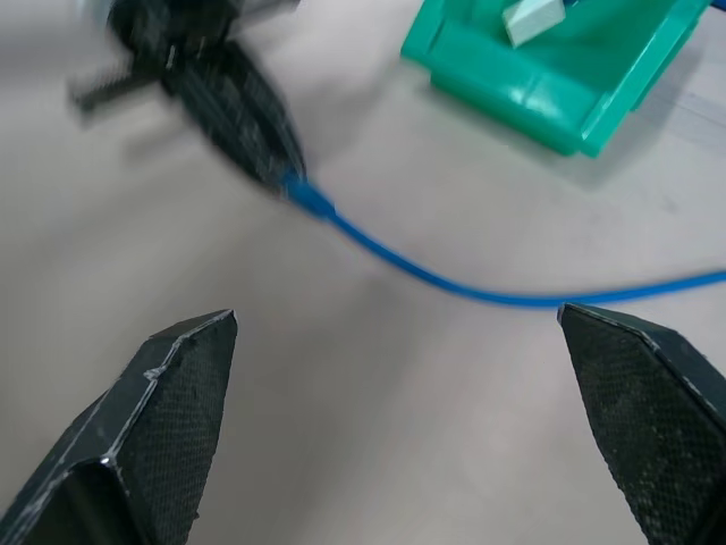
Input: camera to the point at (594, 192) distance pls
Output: 22.7 cm
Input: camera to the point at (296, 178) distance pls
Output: 20.5 cm
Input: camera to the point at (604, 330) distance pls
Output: 8.4 cm
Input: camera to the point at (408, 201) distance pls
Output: 21.5 cm
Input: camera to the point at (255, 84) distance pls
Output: 20.1 cm
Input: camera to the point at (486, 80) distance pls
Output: 24.0 cm
